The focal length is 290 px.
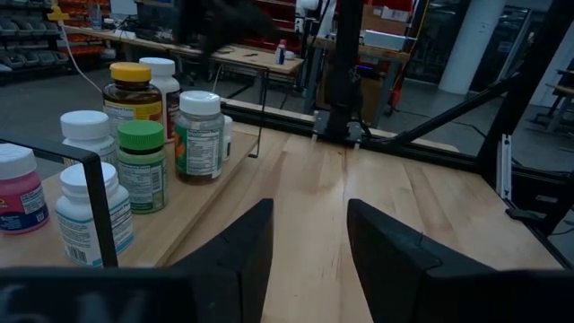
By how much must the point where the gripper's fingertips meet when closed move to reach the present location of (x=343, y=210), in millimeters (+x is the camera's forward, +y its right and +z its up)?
(376, 80, -58)

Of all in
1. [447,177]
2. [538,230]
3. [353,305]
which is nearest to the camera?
[353,305]

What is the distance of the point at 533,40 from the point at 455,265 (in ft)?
2.555

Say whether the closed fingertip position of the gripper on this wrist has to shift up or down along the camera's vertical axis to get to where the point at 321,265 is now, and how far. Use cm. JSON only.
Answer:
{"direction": "down", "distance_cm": 10.8}

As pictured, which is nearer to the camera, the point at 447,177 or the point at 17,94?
the point at 447,177

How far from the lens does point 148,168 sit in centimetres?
30.8

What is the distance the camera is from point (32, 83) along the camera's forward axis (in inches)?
133.02

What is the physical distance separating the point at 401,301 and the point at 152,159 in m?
0.298

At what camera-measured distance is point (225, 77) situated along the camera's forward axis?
4.295m

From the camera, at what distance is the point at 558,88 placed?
394.2 cm

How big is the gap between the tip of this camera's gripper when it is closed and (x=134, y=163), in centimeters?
25.8

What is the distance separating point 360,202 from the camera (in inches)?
4.03

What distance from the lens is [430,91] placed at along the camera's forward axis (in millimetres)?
5357

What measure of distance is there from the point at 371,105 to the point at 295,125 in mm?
2378

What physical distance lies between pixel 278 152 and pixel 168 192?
0.327 metres

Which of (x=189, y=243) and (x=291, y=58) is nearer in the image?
(x=189, y=243)

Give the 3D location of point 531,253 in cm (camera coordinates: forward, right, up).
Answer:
(46.5, 39.3, -14.4)

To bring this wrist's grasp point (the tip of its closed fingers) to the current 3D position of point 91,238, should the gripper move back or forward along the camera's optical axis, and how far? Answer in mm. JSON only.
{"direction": "forward", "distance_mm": 138}

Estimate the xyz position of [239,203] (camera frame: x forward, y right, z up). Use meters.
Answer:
(0.454, -0.077, -0.060)

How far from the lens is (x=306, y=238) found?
1.337 ft

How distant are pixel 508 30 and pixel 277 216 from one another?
239.58 inches

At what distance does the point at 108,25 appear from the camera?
307.4cm

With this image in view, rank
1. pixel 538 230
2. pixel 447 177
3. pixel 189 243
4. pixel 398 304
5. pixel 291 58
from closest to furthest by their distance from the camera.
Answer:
pixel 398 304
pixel 189 243
pixel 538 230
pixel 447 177
pixel 291 58

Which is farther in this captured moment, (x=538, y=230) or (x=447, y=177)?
(x=447, y=177)

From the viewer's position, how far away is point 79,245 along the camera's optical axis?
0.251 meters

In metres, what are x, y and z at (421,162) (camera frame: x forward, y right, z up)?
(0.741, 0.338, 0.004)

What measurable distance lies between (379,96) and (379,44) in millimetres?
520
